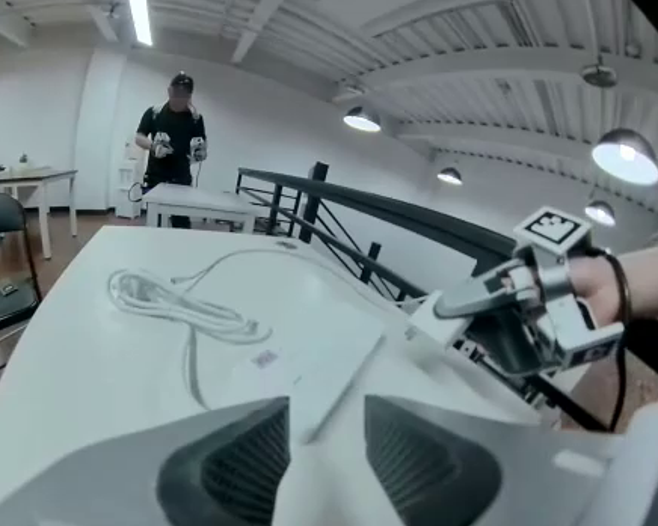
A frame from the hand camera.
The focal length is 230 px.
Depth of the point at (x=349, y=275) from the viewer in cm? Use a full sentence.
The image puts the point at (x=349, y=275) at a depth of 59 cm.
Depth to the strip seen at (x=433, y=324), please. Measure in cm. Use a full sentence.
The strip seen at (x=433, y=324) lies at roughly 23 cm from the camera.
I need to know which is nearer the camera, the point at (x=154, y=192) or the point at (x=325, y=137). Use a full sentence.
Of the point at (x=154, y=192) and the point at (x=325, y=137), the shallower in depth is the point at (x=154, y=192).
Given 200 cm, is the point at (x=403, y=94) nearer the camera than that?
Nope
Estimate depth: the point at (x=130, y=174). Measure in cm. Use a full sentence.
From the viewpoint of this photo, the point at (x=130, y=174) is 251 cm away.
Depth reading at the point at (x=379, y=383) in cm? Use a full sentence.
The point at (x=379, y=383) lies at roughly 25 cm from the camera.
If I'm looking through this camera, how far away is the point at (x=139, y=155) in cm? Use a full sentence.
The image puts the point at (x=139, y=155) at a depth of 250 cm.
